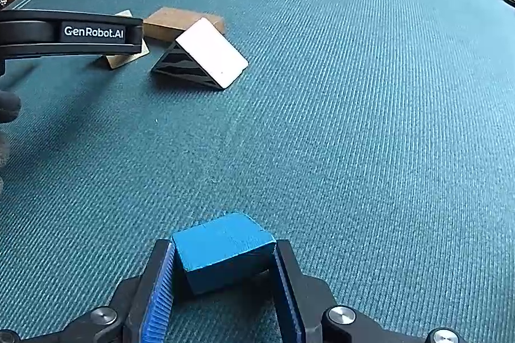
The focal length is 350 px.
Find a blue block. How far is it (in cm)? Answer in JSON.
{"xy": [219, 252], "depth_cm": 11.3}
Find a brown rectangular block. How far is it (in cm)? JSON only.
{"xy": [165, 24], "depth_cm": 23.8}
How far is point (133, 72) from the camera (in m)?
0.225
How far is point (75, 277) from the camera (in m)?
0.133
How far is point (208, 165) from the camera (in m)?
0.165
